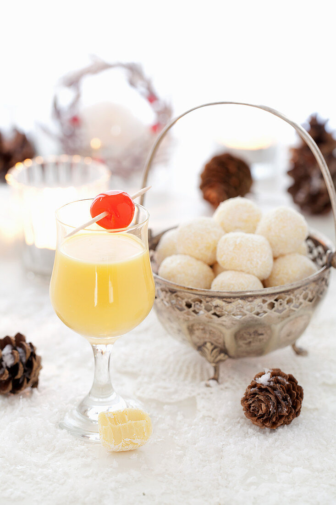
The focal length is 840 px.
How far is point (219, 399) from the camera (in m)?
0.445
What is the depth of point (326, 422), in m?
0.429
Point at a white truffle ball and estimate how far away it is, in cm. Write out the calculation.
Pixel: (245, 254)
Edges: (218, 244), (272, 263)
Size in pixels = sqrt((272 - 218)**2 + (263 - 244)**2) = 57 px
Real size ~ 3.1 cm
Distance from the camera = focal length * real size / size in pixels = 840 * 3.1 / 57 = 45.7 cm
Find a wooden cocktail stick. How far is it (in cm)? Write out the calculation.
Pixel: (104, 213)
Edges: (65, 237), (151, 186)
Size in pixels = sqrt((151 - 65)**2 + (237 - 186)**2) = 100 px
Real size ~ 4.6 cm
Distance from the camera = focal length * real size / size in pixels = 840 * 4.6 / 100 = 38.6 cm
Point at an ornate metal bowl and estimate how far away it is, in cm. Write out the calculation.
Pixel: (241, 312)
Edges: (163, 324), (323, 297)
Size in pixels = sqrt((323 - 163)**2 + (324 - 297)**2) = 162 px
Real size ~ 8.5 cm
Distance from the camera = focal length * real size / size in pixels = 840 * 8.5 / 162 = 44.1 cm
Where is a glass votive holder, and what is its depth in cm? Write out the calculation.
Pixel: (48, 198)
Edges: (24, 263), (75, 154)
Size in pixels = sqrt((75 - 24)**2 + (263 - 154)**2) = 120 px
Real size ~ 8.3 cm
Distance from the camera = focal length * real size / size in pixels = 840 * 8.3 / 120 = 58.1 cm
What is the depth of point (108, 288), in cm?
39.5
